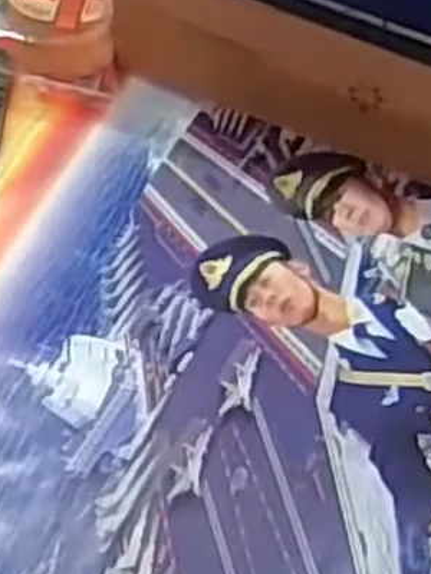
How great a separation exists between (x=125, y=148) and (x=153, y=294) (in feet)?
0.373

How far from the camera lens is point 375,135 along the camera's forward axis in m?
0.633

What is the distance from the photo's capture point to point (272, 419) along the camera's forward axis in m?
0.535

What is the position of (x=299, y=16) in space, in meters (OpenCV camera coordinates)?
(0.048, -0.155, 0.595)

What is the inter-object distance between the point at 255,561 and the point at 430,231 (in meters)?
0.237

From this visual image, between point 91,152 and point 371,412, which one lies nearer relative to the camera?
point 371,412

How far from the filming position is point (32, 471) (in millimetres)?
511

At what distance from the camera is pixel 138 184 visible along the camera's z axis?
0.627 meters

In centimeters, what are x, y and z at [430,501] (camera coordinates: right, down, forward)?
(10.6, 10.7, 51.2)

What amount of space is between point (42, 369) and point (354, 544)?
186 mm

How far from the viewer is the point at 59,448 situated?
519 millimetres

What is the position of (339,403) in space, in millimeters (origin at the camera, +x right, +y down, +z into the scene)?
(65, 62, 545)

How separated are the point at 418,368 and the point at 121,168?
0.719ft

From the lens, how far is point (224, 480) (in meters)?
0.513

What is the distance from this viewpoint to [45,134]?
2.116 feet

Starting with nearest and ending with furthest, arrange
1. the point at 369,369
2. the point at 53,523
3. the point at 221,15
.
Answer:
the point at 53,523 → the point at 369,369 → the point at 221,15

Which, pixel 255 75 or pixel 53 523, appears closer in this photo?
pixel 53 523

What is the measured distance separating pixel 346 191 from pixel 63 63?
19.9cm

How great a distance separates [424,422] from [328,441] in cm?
5.2

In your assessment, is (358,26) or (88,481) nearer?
(88,481)

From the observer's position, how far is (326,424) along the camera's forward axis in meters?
0.538

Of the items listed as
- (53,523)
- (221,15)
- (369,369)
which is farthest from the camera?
(221,15)

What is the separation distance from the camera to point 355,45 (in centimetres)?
59.2
